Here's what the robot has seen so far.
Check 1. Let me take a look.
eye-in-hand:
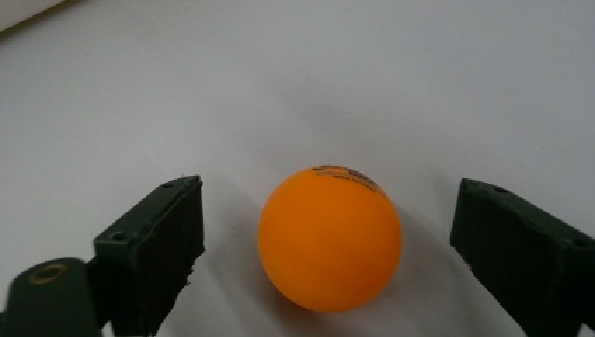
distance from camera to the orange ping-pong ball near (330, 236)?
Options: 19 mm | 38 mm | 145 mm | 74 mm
74 mm
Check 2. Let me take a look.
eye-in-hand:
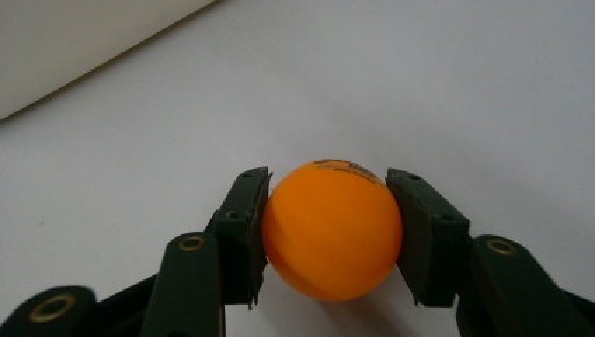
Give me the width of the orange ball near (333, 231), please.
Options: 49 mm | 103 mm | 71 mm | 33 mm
33 mm
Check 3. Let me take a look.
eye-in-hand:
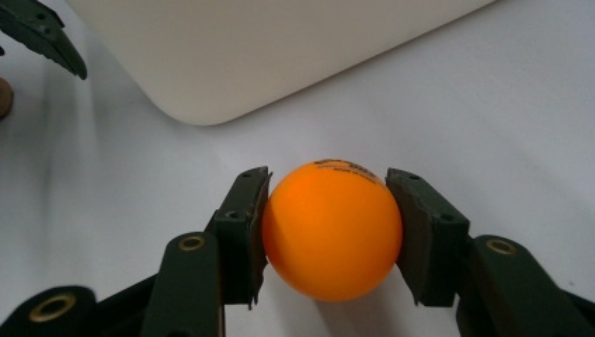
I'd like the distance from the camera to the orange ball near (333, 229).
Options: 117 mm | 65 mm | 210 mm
65 mm
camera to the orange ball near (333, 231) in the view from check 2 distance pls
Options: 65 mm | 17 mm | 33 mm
65 mm
